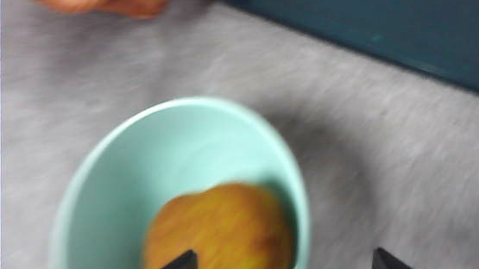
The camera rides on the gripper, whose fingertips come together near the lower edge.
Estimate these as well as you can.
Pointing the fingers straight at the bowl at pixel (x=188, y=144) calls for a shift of two inches to the left and zero inches up.
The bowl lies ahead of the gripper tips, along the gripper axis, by four inches.
